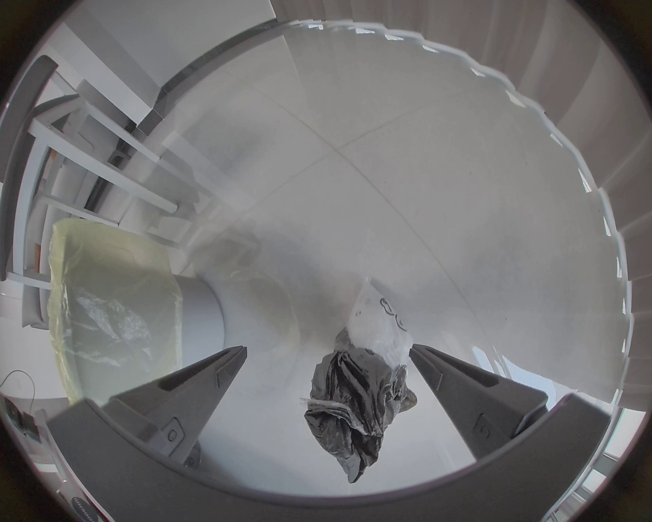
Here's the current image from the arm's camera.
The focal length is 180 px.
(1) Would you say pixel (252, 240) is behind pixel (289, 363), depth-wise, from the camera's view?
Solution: yes
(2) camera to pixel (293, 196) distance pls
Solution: Measured from the camera, pixel (293, 196) is 29.1 centimeters away.
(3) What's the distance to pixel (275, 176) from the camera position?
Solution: Measured from the camera, pixel (275, 176) is 30.7 centimeters away.
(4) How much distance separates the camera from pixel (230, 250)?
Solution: Relative to the camera, pixel (230, 250) sits at a depth of 29.6 centimeters.
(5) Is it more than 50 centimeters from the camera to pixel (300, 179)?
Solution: no
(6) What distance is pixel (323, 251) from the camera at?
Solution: Pixel (323, 251) is at a depth of 26.3 centimeters.
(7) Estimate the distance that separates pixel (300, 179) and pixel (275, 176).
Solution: The vector from pixel (300, 179) to pixel (275, 176) has a length of 5.3 centimeters.
